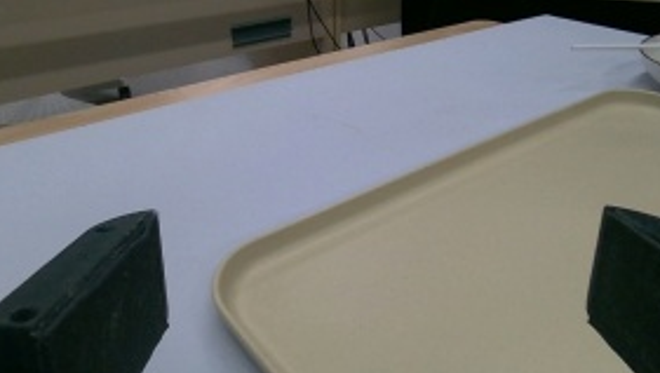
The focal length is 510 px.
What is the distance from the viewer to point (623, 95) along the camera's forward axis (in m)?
0.405

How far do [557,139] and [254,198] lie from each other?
0.696ft

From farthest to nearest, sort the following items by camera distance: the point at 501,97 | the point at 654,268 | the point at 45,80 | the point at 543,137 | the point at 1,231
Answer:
the point at 45,80
the point at 501,97
the point at 543,137
the point at 1,231
the point at 654,268

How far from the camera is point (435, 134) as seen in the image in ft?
1.203

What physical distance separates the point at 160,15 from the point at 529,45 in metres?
1.073

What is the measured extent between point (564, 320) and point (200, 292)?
0.156 metres

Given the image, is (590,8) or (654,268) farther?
(590,8)

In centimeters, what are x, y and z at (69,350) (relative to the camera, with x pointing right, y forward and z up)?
(-3.3, 6.3, -2.1)

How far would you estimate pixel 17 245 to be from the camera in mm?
261

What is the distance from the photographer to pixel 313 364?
7.51 inches

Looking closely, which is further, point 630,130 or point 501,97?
point 501,97

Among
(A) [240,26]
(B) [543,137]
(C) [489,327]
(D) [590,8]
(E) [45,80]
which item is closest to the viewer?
(C) [489,327]

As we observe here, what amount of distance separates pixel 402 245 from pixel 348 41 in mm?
1542

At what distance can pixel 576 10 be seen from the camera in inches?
42.87

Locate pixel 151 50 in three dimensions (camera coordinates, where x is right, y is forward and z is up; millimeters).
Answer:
(-479, 1371, 365)

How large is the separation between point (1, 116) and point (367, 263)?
1.312 meters

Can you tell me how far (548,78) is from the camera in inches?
18.39

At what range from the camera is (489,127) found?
376 millimetres

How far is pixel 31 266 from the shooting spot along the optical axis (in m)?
0.246

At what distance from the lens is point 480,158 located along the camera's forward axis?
32.4 cm

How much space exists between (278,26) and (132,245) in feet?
5.133

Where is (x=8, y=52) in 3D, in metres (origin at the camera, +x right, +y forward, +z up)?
(-0.749, 1.181, 0.311)

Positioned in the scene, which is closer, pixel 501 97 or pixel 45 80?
pixel 501 97
